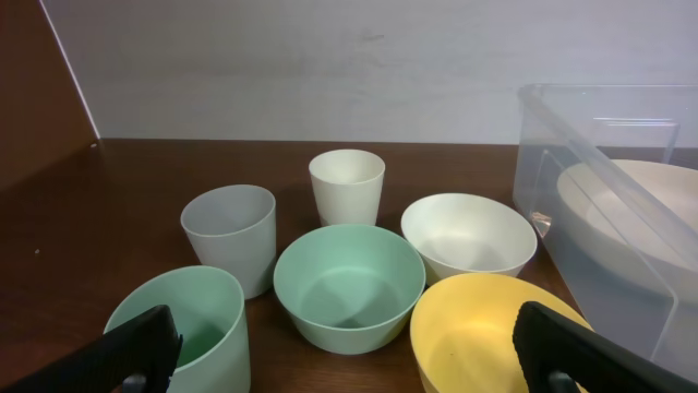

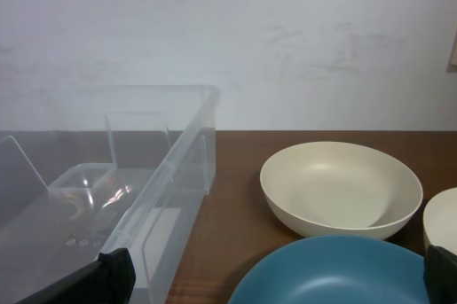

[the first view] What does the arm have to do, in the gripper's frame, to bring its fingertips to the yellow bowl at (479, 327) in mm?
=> right 103 mm, down 145 mm, forward 137 mm
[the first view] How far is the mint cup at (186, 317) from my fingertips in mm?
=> 193 mm
